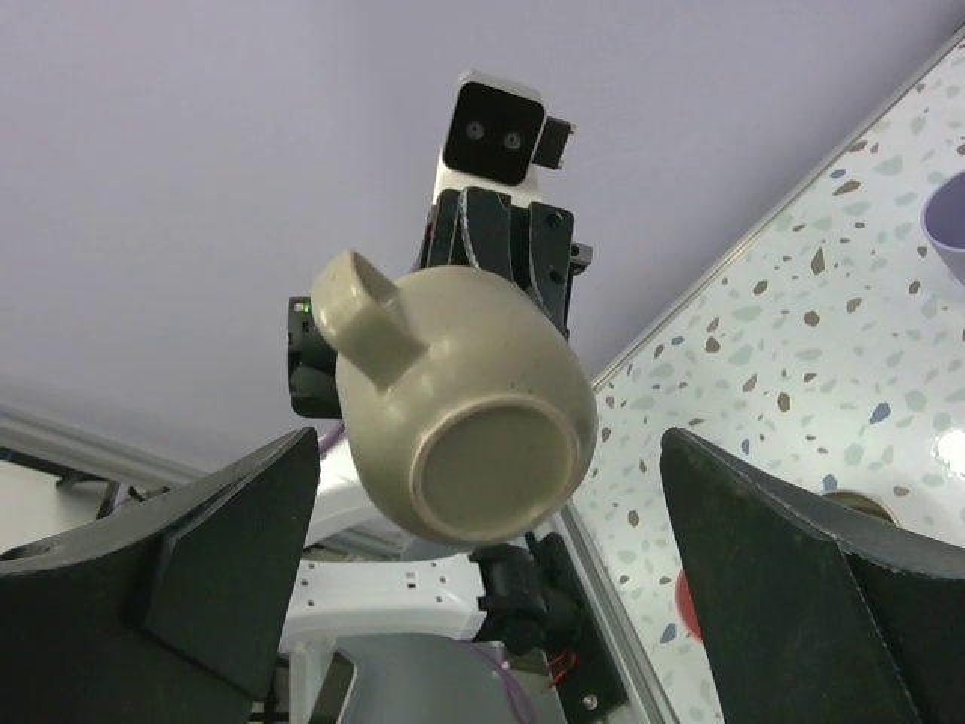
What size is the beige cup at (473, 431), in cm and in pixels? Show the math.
Physical size ≈ 6.8 cm
Edge pixels: (428, 269), (504, 539)
Size in the image = √((504 - 428)² + (539 - 269)²) = 280 px
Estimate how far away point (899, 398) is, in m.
0.50
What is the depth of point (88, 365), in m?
0.64
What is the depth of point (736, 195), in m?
0.70
